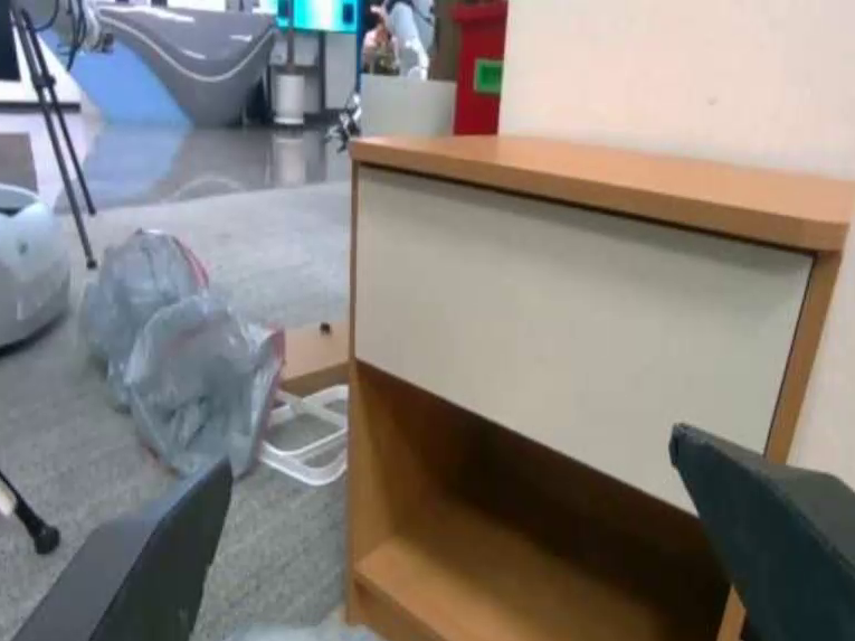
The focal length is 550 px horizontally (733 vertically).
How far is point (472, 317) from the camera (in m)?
0.49
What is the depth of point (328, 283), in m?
1.83
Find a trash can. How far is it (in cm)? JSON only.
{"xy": [478, 57], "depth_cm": 92.2}
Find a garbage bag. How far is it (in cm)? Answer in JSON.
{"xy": [203, 368], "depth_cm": 95.8}
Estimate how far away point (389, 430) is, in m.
0.66
